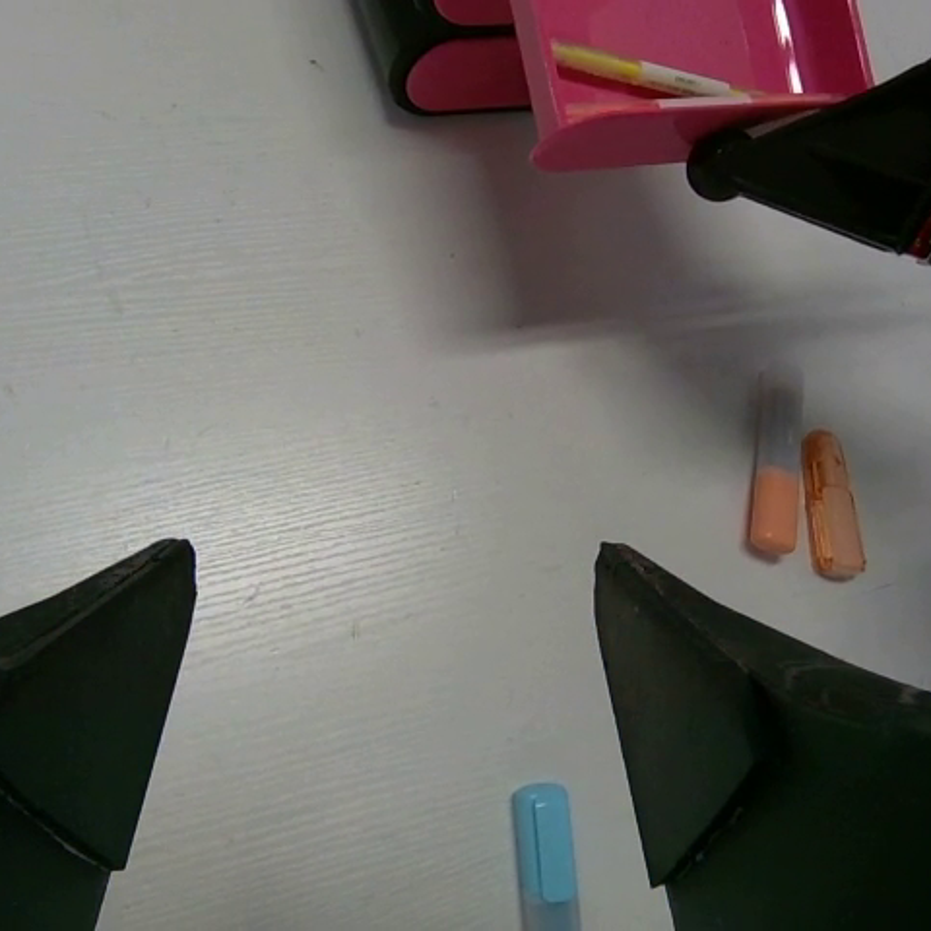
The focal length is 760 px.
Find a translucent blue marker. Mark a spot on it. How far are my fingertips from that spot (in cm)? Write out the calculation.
Where the fingertips would meet: pixel (390, 558), depth ~ 14.9 cm
Translucent blue marker: pixel (542, 805), depth ~ 32.6 cm
Forward = object depth - fingertip depth = 32.6 - 14.9 = 17.7 cm
Right of the fingertips ~ 5.9 cm
Down from the fingertips ~ 12.6 cm
Straight-line distance = sqrt(forward**2 + right**2 + down**2) = sqrt(17.7**2 + 5.9**2 + 12.6**2) = 22.5 cm
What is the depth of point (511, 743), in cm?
34.4
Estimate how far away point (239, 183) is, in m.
0.407
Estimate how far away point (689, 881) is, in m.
0.097
